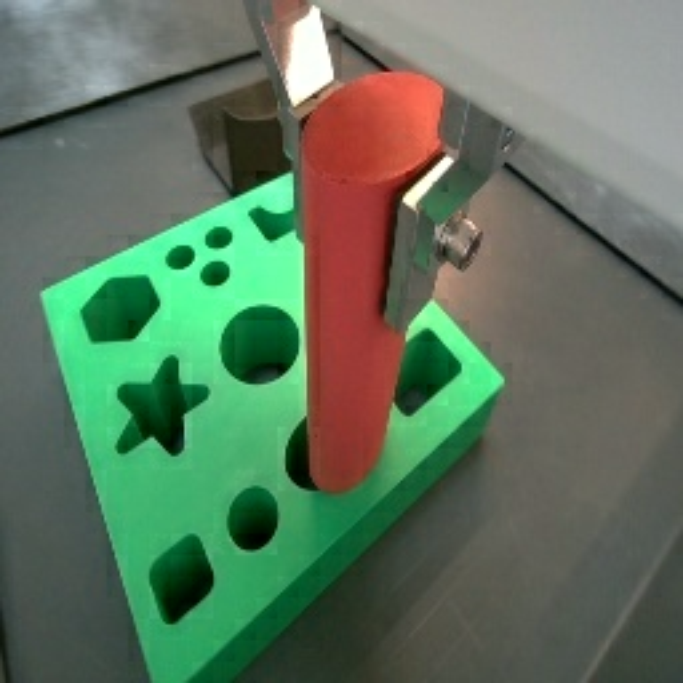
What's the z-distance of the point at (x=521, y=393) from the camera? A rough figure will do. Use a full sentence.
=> The point at (x=521, y=393) sits 0.33 m from the camera.
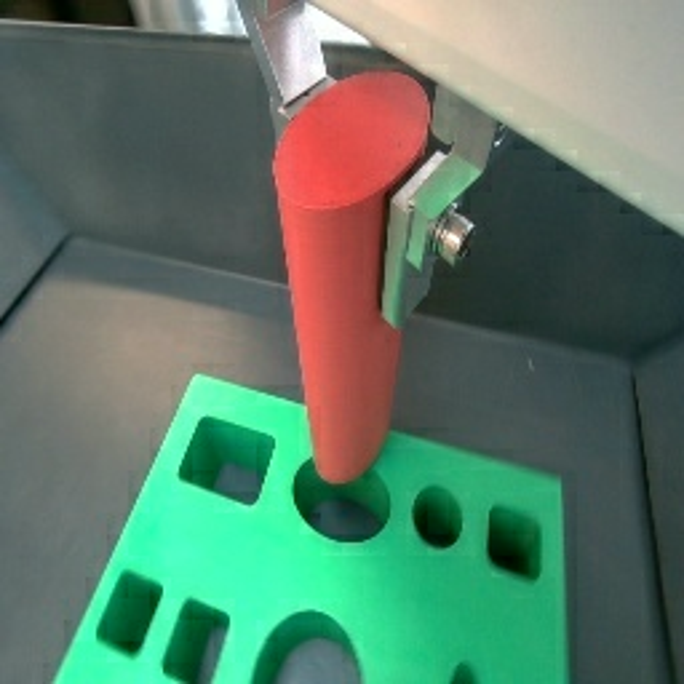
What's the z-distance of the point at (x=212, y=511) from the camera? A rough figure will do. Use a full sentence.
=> The point at (x=212, y=511) sits 0.24 m from the camera.
